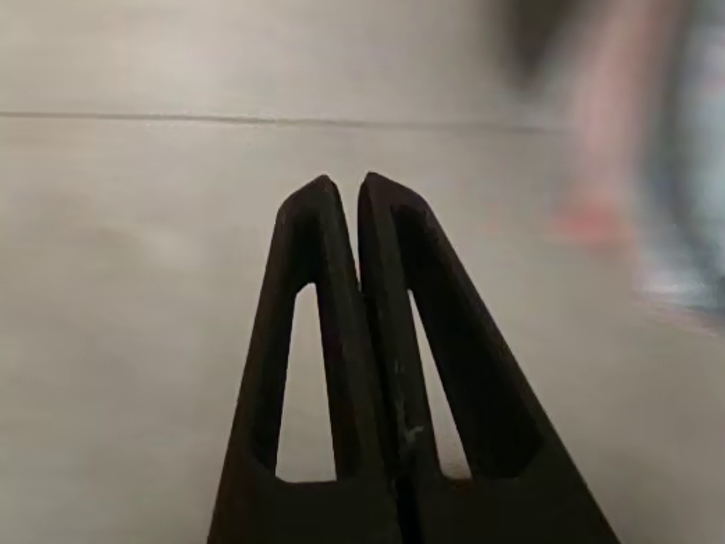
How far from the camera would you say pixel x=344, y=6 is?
It's about 54.9 cm away.
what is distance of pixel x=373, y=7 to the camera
55.2 cm.
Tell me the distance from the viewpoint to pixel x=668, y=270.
Looks like 34.7 cm.
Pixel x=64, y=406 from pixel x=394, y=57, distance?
My estimate is 33.0 cm.
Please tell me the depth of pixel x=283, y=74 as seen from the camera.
Roughly 55.9 cm.
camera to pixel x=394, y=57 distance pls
I'd say 56.4 cm.
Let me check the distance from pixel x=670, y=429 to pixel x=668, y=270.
Best guess: 40.6 cm.
